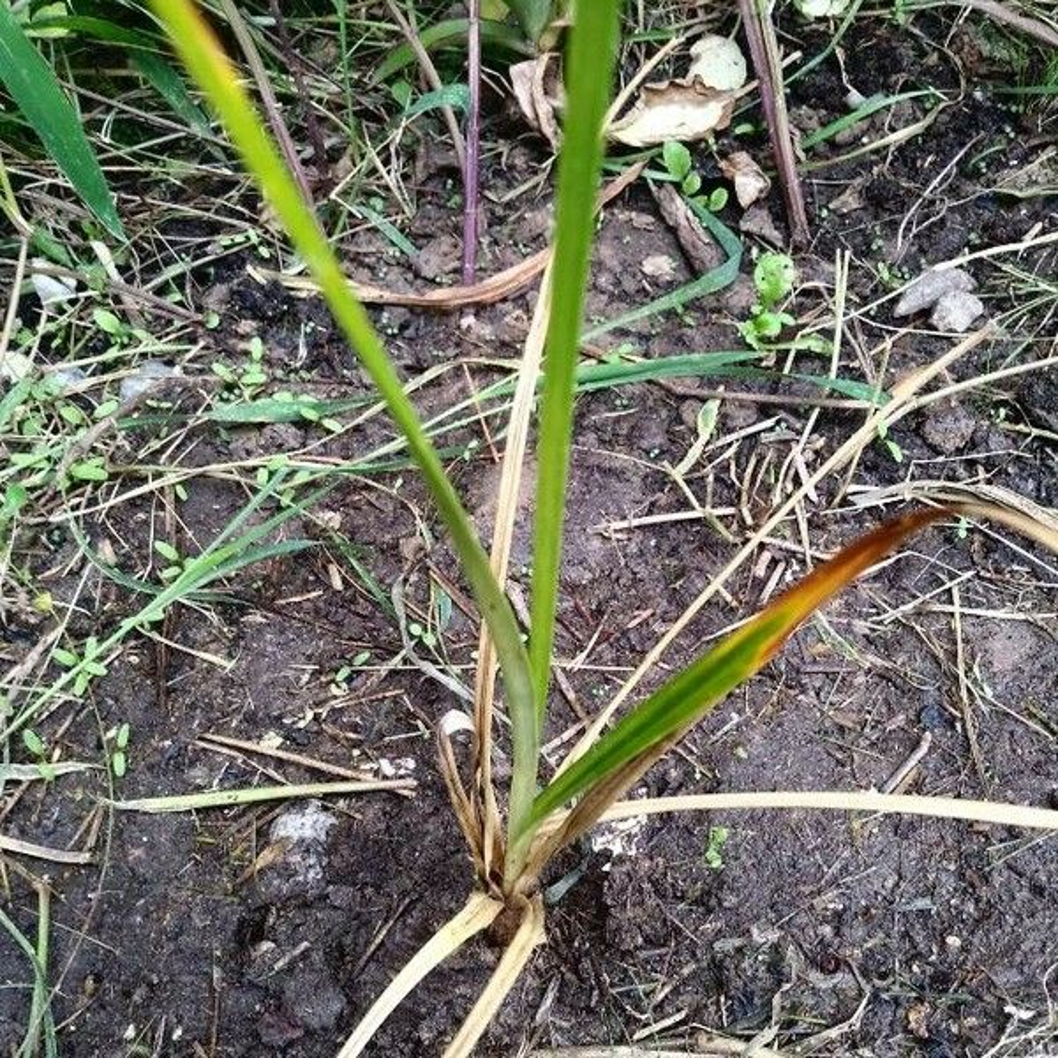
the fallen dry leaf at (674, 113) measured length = 6.2 centimeters
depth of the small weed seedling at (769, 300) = 72.1 centimeters
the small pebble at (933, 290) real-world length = 3.9 centimeters
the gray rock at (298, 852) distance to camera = 61.4 centimeters
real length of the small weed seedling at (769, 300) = 4.4 centimeters
